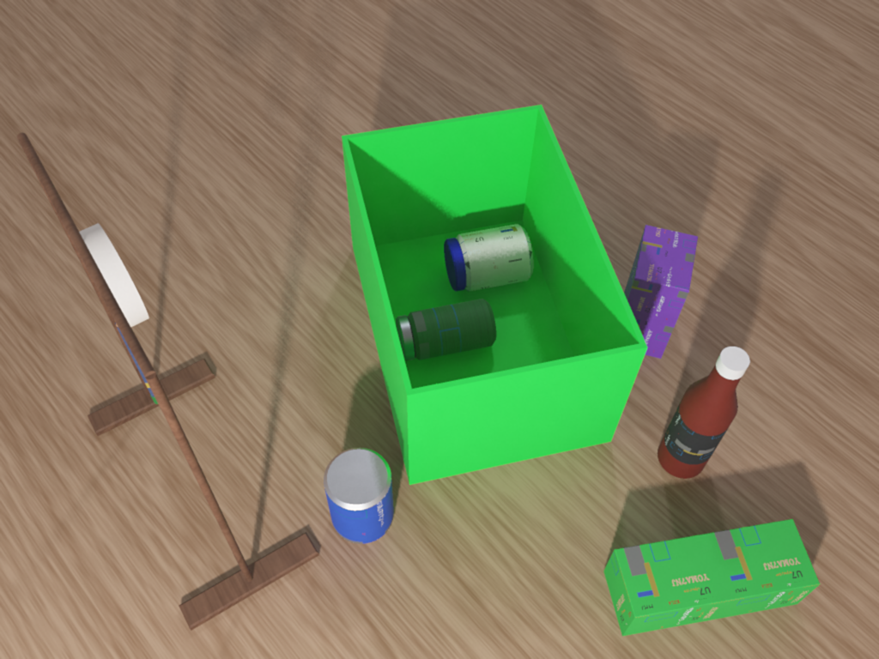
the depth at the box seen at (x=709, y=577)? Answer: About 0.96 m from the camera.
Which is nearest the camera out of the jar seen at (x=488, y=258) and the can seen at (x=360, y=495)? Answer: The nearer one is the can.
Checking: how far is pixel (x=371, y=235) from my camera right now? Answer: It's 1.03 m away.
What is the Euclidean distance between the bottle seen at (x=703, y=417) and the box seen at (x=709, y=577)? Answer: The distance is about 0.17 m.
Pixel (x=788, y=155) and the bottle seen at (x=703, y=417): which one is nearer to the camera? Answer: The bottle seen at (x=703, y=417) sits closer.
